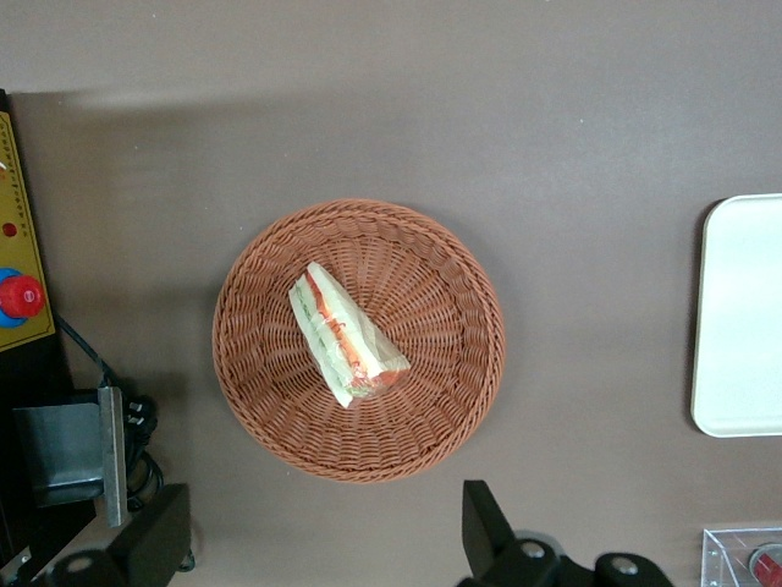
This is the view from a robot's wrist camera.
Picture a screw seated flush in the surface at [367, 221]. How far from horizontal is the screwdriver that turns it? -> About 29 deg.
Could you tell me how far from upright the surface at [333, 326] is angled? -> About 51 deg.
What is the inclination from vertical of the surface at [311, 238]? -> About 30 deg.
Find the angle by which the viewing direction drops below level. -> About 80 deg.
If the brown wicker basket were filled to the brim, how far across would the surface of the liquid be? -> About 273 millimeters.
